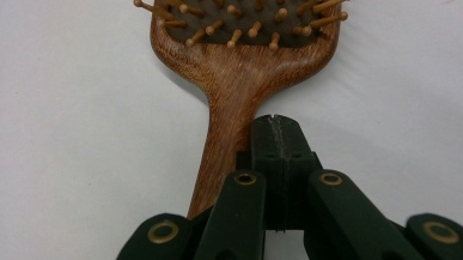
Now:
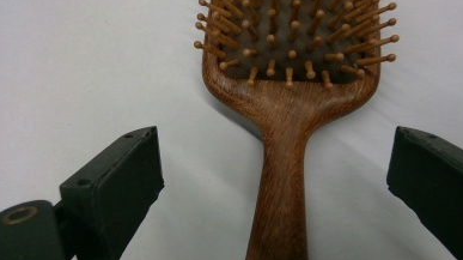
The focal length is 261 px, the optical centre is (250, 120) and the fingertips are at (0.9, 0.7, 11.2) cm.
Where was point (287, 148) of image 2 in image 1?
[232, 115]
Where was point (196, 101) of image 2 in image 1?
[149, 69]
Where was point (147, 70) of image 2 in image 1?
[100, 36]
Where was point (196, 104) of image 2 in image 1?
[149, 72]
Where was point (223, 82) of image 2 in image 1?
[169, 45]
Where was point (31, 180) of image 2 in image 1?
out of view
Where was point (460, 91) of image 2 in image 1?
[427, 61]
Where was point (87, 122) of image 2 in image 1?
[36, 91]
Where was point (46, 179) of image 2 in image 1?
out of view
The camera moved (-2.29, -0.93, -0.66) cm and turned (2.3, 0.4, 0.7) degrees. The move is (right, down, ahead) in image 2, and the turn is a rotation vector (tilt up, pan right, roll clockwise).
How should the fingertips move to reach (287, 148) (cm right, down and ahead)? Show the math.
Same point in image 1: (232, 115)
Lens distortion: small
With the camera's turn undone = (232, 115) rotated by (-2.3, -0.4, -0.7) degrees = (230, 126)
Shift in x = 230 - 287 = -57 px
Pixels from centre = 230 - 250 = -20 px
Depth = (focal length × move right - pixels from centre × move ahead) / shift = (261 × (-2.29) - (-20) × (-0.66)) / (-57) = (-597.69 - 13.2) / (-57) = -610.89 / (-57) = 10.7 cm
Right of the camera = (x - centre x) × depth / focal length = (287 - 250) × 10.7 / 261 = 1.5 cm
Down from the camera = (y - centre y) × depth / focal length = (148 - 120) × 10.7 / 261 = 1.1 cm
From the fingertips = (right, down, depth) - fingertips = (1.5, 1.1, 10.7) - (0.9, 0.7, 11.2) = (0.6, 0.4, -0.5) cm
Is that point where the fingertips would close? yes
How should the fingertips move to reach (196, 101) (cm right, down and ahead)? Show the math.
Same point in image 1: (149, 69)
Lens distortion: small
With the camera's turn undone = (149, 69) rotated by (-2.3, -0.4, -0.7) degrees = (147, 81)
Shift in x = 147 - 196 = -49 px
Pixels from centre = 147 - 250 = -103 px
Depth = (focal length × move right - pixels from centre × move ahead) / shift = (261 × (-2.29) - (-103) × (-0.66)) / (-49) = (-597.69 - 67.98) / (-49) = -665.67 / (-49) = 13.6 cm
Right of the camera = (x - centre x) × depth / focal length = (196 - 250) × 13.6 / 261 = -2.8 cm
Down from the camera = (y - centre y) × depth / focal length = (101 - 120) × 13.6 / 261 = -1.0 cm
From the fingertips = (right, down, depth) - fingertips = (-2.8, -1.0, 13.6) - (0.9, 0.7, 11.2) = (-3.7, -1.7, 2.4) cm
Is that point where the fingertips would close? no
